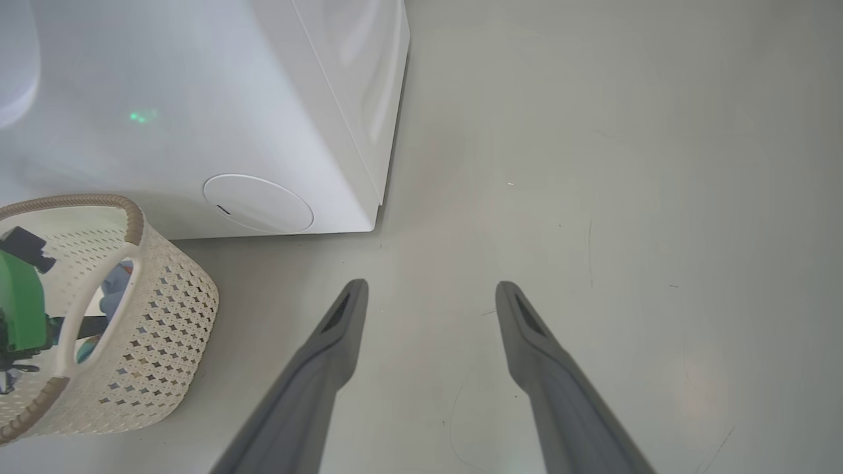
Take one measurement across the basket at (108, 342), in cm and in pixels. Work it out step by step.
Physical size ≈ 21.3 cm
Edge pixels: (108, 195), (108, 432)
Size in pixels = 432 - 195 = 237 px
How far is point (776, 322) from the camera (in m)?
0.257
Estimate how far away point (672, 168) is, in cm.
35.8
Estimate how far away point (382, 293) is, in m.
0.345
